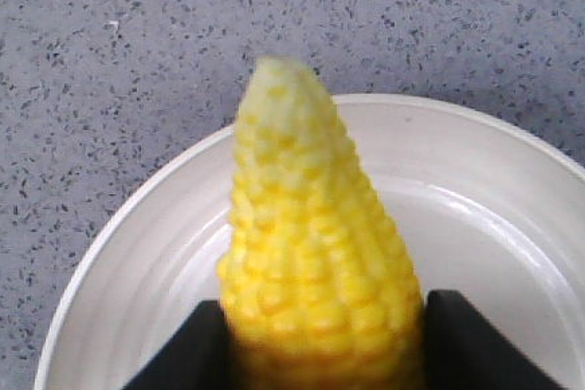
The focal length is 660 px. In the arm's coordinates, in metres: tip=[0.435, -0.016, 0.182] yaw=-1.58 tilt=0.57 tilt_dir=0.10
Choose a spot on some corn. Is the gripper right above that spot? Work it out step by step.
Corn: pixel (321, 295)
Where the gripper would land: (326, 338)
Offset right in the image ≈ 0.000 m
Offset up in the image ≈ 0.007 m
Image right, in the arm's axes = (cos(yaw), sin(yaw)) = (cos(-1.58), sin(-1.58)) = (-0.009, -1.000)
Image up, in the arm's axes = (-sin(yaw), cos(yaw)) = (1.000, -0.009)
Move = offset right * image right + offset up * image up = 0.000 * (-0.009, -1.000) + 0.007 * (1.000, -0.009) = (0.007, 0.000) m
Target = tip + move = (0.435, -0.016) + (0.007, 0.000) = (0.442, -0.016) m
Distance to move = sqrt(0.007^2 + 0.000^2) = 0.007 m
Lined up (within 0.02 m)? 0.007 < 0.02, so yes
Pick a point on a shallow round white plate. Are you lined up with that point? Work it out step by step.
Shallow round white plate: pixel (506, 224)
Where the gripper would land: (326, 338)
Offset right in the image ≈ 0.055 m
Offset up in the image ≈ 0.032 m
Image right, in the arm's axes = (cos(yaw), sin(yaw)) = (cos(-1.58), sin(-1.58)) = (-0.009, -1.000)
Image up, in the arm's axes = (-sin(yaw), cos(yaw)) = (1.000, -0.009)
Move = offset right * image right + offset up * image up = 0.055 * (-0.009, -1.000) + 0.032 * (1.000, -0.009) = (0.032, -0.055) m
Target = tip + move = (0.435, -0.016) + (0.032, -0.055) = (0.467, -0.071) m
Distance to move = sqrt(0.032^2 + (-0.055)^2) = 0.064 m
Lined up (within 0.02 m)? 0.064 >= 0.02, so no
